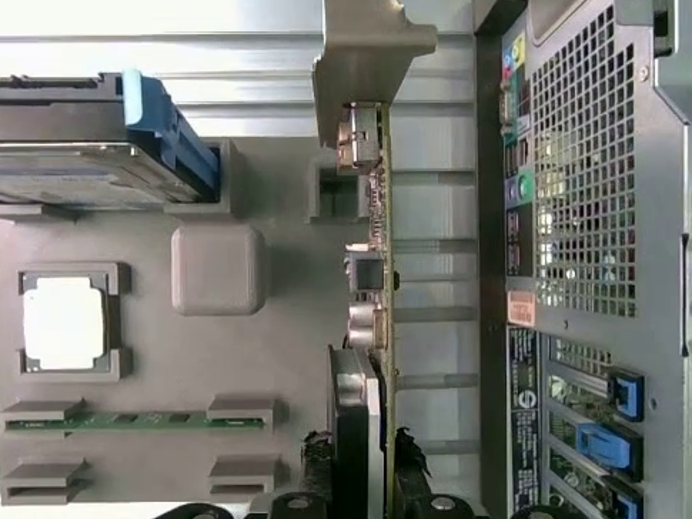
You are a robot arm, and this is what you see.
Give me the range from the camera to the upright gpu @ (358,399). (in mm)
About 134 mm.
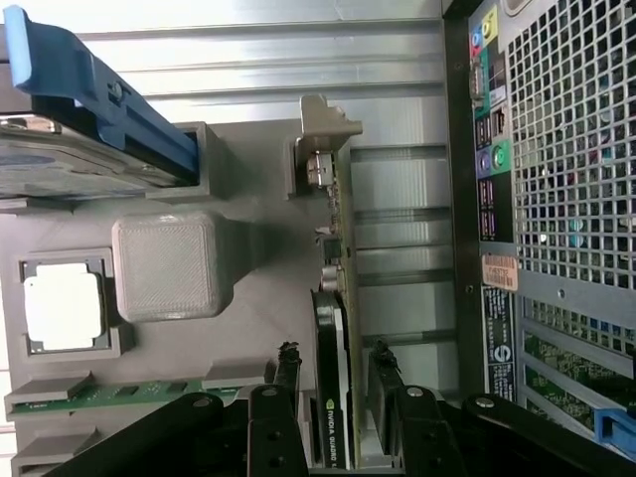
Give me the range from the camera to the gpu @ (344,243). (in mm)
About 166 mm.
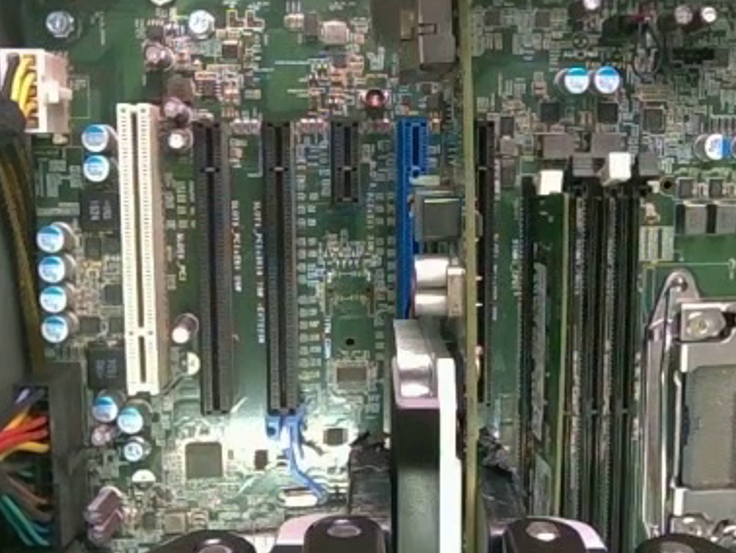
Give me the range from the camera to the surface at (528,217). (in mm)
About 239 mm.
